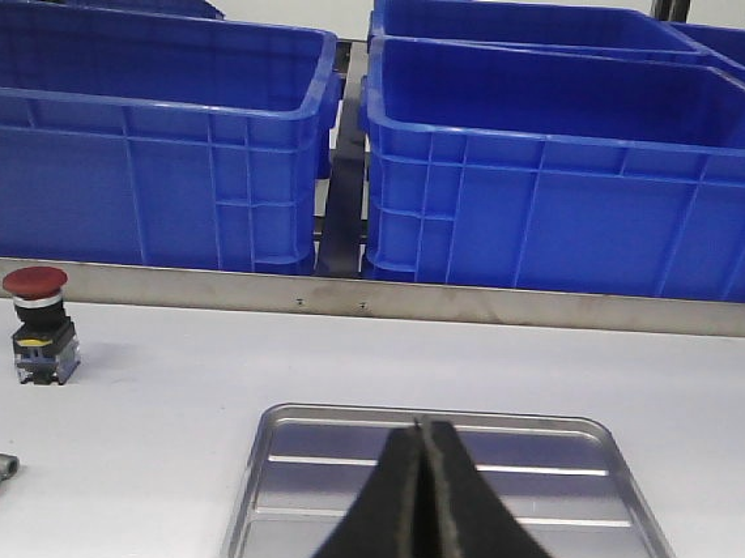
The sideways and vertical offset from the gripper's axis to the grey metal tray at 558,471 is 90mm right and 178mm down.
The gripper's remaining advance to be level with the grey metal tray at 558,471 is 252mm.
